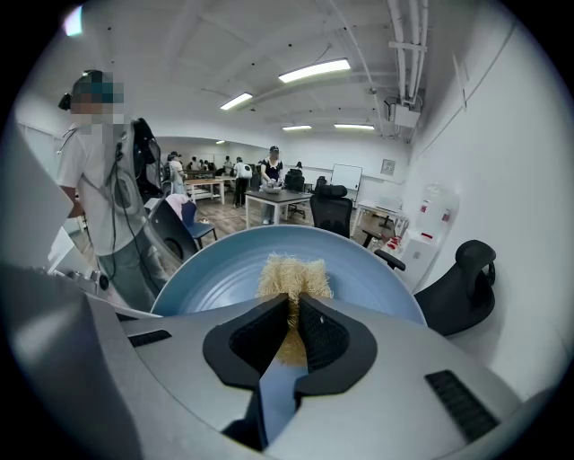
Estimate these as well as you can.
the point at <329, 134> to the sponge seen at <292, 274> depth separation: 4.71 m.
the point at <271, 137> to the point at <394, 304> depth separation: 5.31 m.
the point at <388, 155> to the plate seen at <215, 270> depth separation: 3.80 m.
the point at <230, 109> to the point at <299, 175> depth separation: 0.46 m.
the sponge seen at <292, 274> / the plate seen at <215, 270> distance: 0.10 m.
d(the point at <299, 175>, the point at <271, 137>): 3.90 m.
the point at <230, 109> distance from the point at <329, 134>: 3.88 m.
